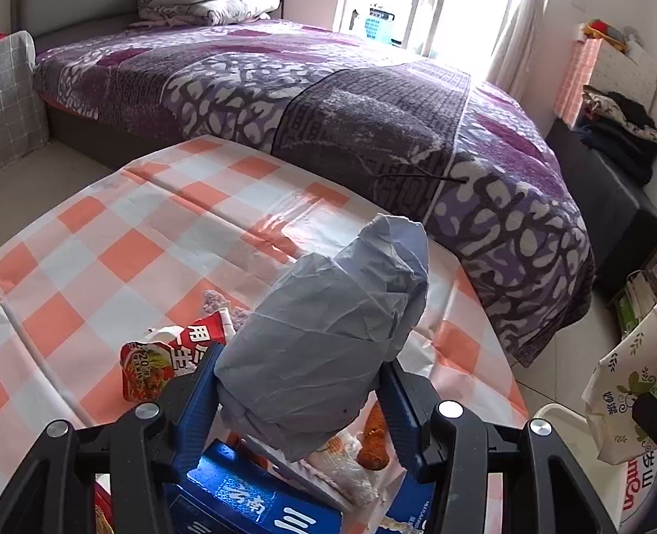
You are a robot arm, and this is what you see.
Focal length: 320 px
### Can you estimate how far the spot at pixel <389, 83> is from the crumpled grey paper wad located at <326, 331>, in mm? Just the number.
669

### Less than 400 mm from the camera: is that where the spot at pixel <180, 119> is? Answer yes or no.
no

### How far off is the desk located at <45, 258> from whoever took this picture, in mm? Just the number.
253

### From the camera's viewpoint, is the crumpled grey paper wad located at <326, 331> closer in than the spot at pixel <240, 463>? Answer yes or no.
yes

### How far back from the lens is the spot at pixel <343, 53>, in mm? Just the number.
865

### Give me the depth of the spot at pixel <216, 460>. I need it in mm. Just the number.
162

